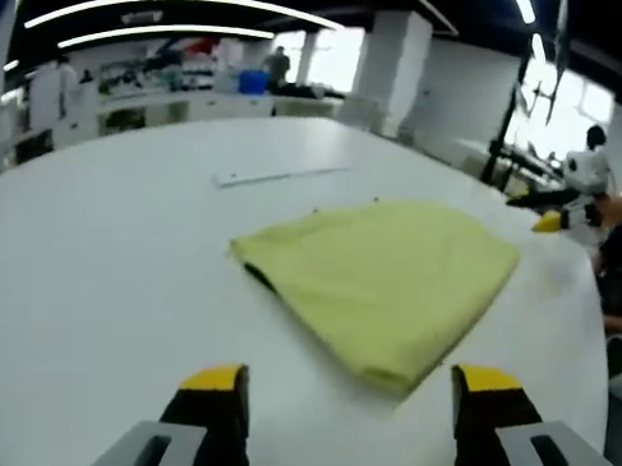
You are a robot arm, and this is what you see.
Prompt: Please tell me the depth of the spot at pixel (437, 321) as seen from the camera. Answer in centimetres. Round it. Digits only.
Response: 20

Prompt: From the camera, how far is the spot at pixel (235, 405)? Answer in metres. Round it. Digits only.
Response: 0.08

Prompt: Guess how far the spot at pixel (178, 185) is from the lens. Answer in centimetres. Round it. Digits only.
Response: 38

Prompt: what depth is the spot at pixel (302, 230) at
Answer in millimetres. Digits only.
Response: 297

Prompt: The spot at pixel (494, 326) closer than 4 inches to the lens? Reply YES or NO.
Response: NO.

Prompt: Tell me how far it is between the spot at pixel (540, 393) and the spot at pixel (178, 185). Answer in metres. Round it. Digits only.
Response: 0.51

